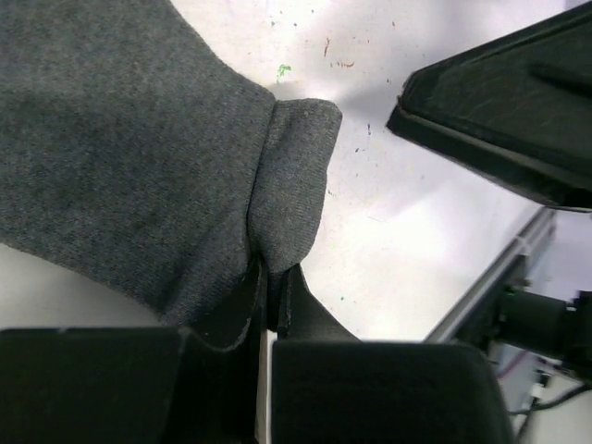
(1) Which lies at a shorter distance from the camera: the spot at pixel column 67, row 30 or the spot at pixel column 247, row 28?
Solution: the spot at pixel column 67, row 30
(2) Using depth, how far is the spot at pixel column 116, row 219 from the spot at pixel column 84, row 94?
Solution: 37 millimeters
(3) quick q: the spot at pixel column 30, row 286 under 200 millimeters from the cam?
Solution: yes
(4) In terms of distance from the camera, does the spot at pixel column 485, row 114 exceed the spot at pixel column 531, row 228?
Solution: no
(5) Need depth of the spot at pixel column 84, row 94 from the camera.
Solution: 102 millimeters
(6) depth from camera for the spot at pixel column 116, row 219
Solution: 113 millimeters
